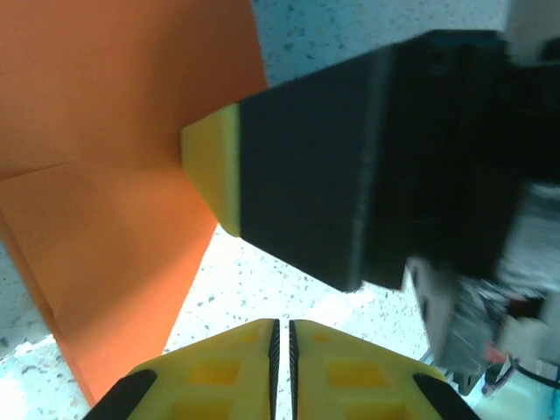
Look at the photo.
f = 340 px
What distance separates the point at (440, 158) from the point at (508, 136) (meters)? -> around 0.014 meters
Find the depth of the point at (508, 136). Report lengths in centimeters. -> around 6.8 centimeters
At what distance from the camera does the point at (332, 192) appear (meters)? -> around 0.079 meters
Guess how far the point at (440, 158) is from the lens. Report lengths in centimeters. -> around 7.7 centimeters
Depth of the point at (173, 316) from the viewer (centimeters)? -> around 12.5 centimeters
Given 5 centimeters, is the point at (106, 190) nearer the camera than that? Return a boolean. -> false
